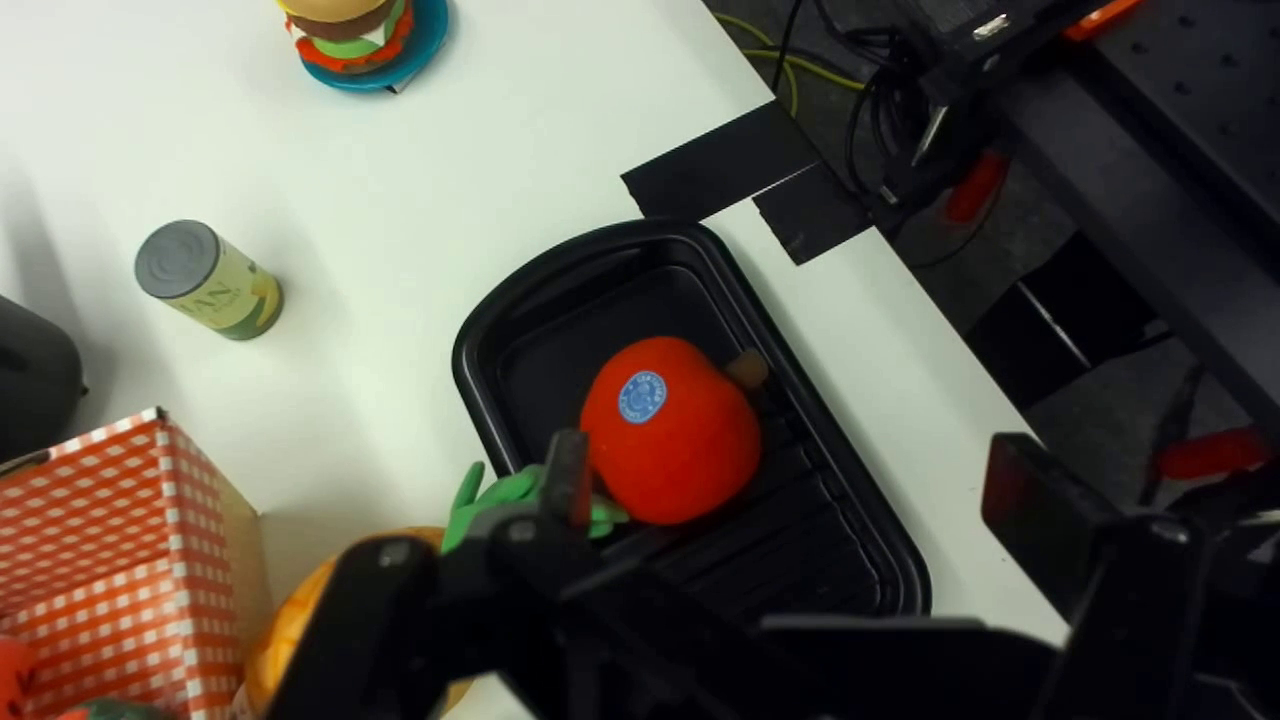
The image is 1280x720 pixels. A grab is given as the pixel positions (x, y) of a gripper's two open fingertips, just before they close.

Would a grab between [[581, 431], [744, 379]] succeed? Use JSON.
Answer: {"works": true}

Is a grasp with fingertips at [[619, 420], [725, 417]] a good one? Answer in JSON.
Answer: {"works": false, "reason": "too_narrow"}

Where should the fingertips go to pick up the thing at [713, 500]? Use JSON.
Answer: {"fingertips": [[581, 444], [781, 416]]}

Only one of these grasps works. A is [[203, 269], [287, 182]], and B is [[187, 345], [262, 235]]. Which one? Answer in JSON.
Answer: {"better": "B", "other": "finger_hits_object"}

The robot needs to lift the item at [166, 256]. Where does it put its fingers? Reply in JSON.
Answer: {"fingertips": [[173, 333], [255, 237]]}

